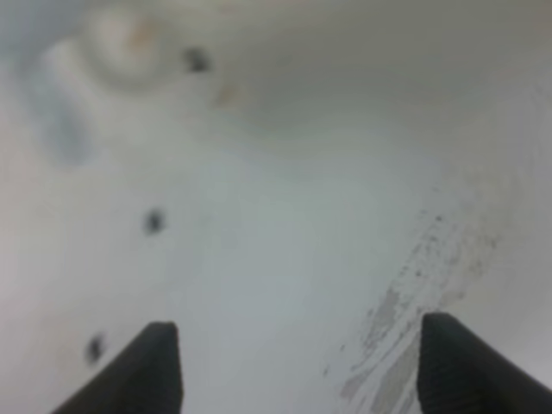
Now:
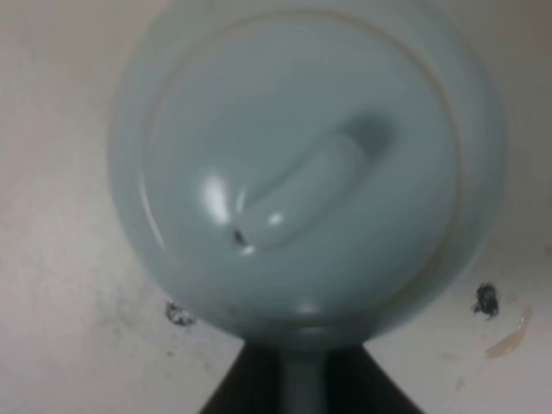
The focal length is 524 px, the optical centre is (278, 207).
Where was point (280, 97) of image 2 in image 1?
out of view
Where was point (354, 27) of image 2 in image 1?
out of view
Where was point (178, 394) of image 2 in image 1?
out of view
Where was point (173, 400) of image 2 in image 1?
out of view
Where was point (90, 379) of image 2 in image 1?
out of view
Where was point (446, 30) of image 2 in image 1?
out of view
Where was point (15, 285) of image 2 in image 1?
out of view
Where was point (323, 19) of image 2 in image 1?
out of view
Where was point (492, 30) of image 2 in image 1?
out of view
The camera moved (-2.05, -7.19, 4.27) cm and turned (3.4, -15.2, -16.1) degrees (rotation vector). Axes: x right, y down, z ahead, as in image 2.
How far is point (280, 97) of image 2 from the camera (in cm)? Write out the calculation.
Same point in image 1: out of view, so can't triangulate
Estimated depth ≈ 13.6 cm
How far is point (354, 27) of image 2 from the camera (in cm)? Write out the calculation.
Same point in image 1: out of view, so can't triangulate
Estimated depth ≈ 13.7 cm
